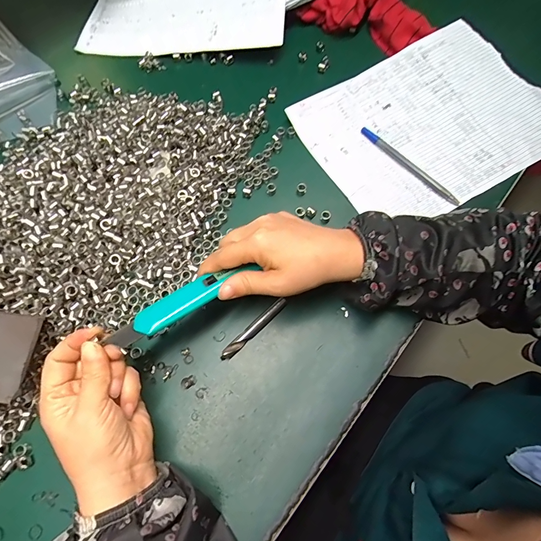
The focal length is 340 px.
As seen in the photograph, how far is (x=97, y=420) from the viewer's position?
229 mm

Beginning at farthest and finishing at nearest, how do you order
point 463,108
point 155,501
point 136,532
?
point 463,108 → point 155,501 → point 136,532

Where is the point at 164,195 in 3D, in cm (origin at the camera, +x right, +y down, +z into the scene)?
(-11.4, -8.1, 36.8)

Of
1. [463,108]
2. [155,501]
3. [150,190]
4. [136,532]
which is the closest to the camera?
[136,532]

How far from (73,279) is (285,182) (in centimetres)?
24.1

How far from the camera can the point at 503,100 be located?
0.413 m

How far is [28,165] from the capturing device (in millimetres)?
379

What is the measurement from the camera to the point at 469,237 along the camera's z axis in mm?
275

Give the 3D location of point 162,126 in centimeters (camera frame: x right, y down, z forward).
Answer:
(-12.6, -16.8, 39.9)

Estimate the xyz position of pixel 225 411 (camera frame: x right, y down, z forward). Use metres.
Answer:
(-0.040, 0.124, 0.301)

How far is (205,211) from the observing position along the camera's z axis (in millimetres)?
368

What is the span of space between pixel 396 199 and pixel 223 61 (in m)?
0.306

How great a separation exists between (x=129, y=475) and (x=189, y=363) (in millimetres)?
101

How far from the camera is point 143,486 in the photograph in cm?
24.2

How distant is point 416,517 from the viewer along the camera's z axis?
216mm

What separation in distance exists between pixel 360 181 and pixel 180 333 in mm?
255

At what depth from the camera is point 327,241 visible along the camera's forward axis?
273 millimetres

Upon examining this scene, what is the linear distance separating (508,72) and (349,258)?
14.07 inches

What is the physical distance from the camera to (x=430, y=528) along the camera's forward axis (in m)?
0.210

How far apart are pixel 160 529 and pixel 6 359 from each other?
0.584 ft

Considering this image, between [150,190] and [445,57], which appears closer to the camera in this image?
[150,190]

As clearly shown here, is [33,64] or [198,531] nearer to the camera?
[198,531]

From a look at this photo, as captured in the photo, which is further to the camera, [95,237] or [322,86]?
[322,86]
